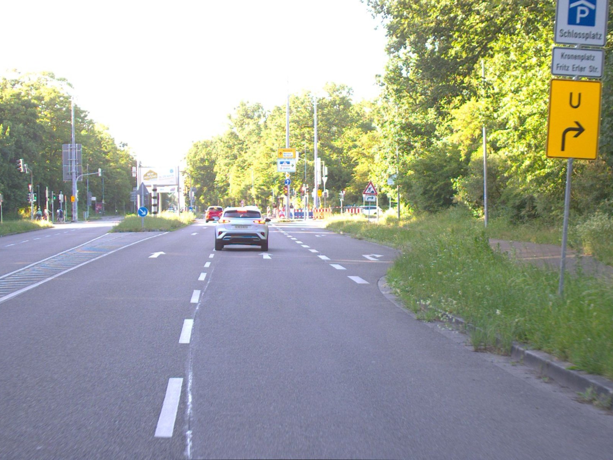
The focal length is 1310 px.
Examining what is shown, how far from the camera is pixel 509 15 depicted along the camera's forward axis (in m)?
32.7

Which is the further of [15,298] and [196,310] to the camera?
[15,298]

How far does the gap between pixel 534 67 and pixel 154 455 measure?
38.9m

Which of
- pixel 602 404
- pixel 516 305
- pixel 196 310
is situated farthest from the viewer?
pixel 196 310

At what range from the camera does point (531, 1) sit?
32.0 metres

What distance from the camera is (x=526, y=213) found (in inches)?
2134

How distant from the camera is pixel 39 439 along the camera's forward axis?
8458 mm

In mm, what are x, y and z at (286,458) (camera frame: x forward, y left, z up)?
(7876, 122, -1362)

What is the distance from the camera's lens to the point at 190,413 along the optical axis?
31.3ft

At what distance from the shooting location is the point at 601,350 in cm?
1144

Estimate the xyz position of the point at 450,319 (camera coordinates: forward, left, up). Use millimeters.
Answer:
(17995, -1968, -1220)

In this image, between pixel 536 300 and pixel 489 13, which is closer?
pixel 536 300

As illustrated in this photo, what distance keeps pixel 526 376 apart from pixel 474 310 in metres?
4.04

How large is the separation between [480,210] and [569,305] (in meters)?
58.6

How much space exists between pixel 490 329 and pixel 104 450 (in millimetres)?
7053

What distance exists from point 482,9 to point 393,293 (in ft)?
49.6

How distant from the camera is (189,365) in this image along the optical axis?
12421mm

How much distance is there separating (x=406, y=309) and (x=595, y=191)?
2669cm

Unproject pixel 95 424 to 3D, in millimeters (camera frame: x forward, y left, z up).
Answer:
(8953, 1445, -1324)

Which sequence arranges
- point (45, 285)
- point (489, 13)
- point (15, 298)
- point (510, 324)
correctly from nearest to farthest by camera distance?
point (510, 324), point (15, 298), point (45, 285), point (489, 13)

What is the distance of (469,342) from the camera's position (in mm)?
15158

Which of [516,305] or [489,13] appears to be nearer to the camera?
[516,305]

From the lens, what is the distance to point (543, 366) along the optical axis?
12.7 meters
